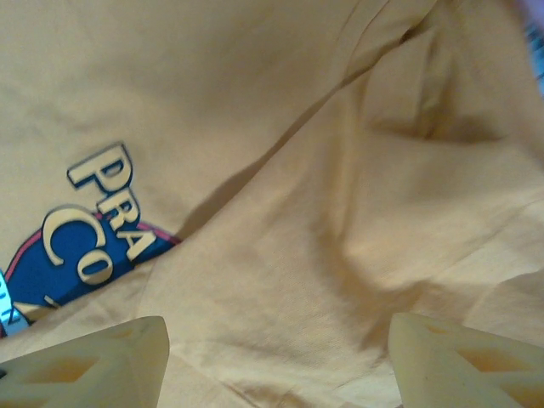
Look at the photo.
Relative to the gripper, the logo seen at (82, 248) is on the left.
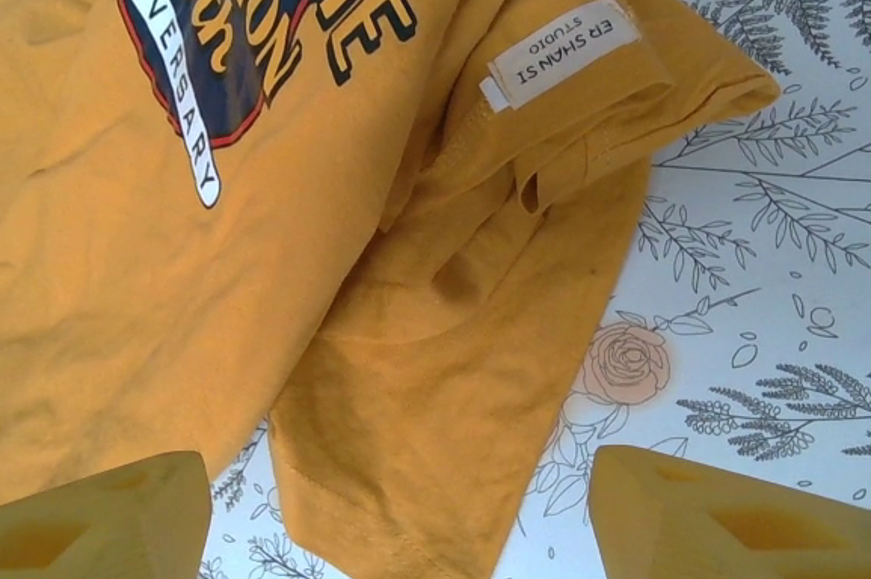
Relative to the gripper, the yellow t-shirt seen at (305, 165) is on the left.
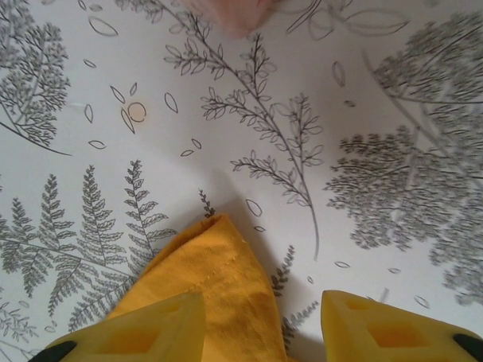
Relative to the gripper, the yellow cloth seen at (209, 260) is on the left.
